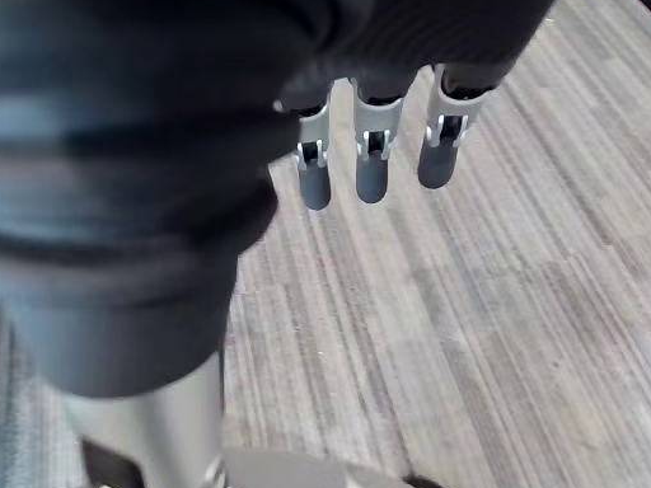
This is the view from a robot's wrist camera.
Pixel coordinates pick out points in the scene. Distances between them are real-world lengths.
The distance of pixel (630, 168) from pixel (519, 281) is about 0.261 m.
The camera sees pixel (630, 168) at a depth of 0.636 m.
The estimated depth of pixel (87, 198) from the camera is 0.058 m.
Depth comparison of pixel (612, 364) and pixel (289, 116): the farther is pixel (612, 364).
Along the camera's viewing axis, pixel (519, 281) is 0.566 m out.
